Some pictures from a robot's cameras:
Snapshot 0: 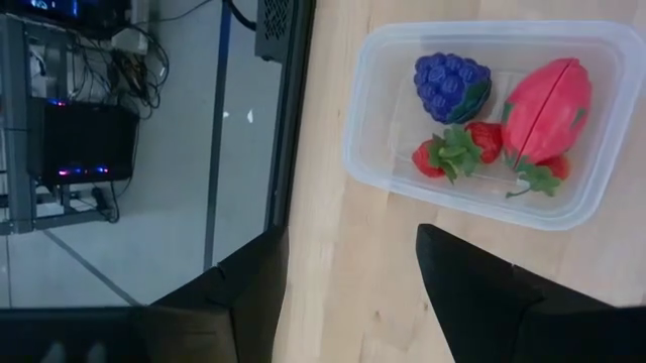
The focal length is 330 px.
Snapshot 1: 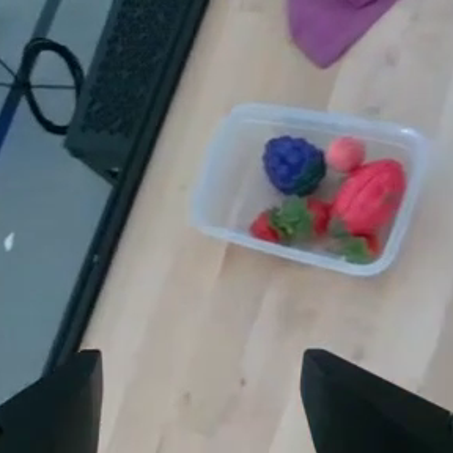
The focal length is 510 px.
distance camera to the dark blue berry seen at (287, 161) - 42.0 cm
